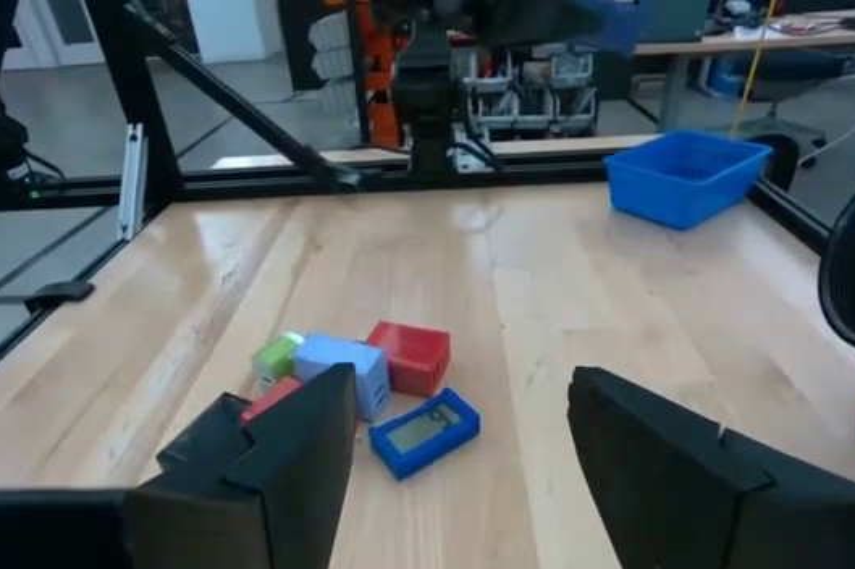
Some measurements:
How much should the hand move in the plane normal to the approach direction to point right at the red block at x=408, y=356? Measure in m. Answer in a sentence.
The alignment correction needed for the red block at x=408, y=356 in the gripper's own frame is 0.012 meters to the left and 0.112 meters down.
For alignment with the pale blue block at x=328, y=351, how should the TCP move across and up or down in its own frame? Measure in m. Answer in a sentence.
In gripper coordinates, pointing the fingers straight at the pale blue block at x=328, y=351 calls for a shift of 0.064 meters to the left and 0.101 meters down.
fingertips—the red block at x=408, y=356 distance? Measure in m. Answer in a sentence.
Distance from the claw tips to the red block at x=408, y=356 is estimated at 0.254 meters.
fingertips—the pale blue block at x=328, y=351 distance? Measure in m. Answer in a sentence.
Distance from the claw tips to the pale blue block at x=328, y=351 is estimated at 0.245 meters.
